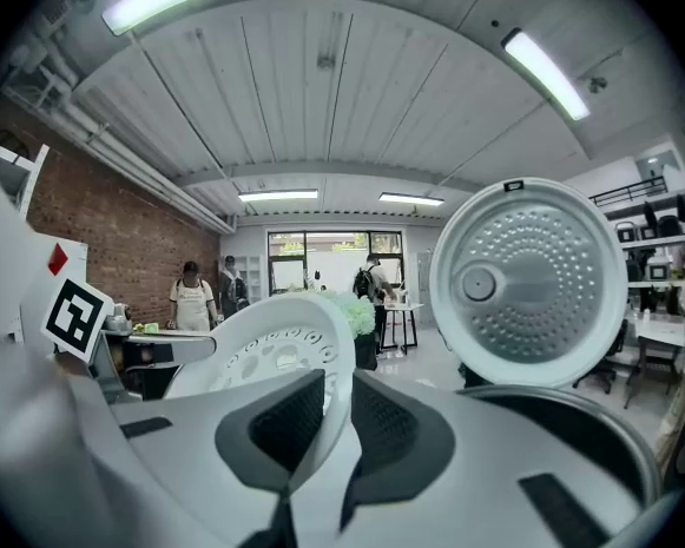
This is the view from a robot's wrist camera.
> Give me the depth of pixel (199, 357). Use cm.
14.4 cm.
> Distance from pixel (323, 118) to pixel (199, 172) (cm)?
188.8 cm.
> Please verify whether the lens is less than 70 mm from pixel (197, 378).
No.
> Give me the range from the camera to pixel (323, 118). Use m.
1.539 m.
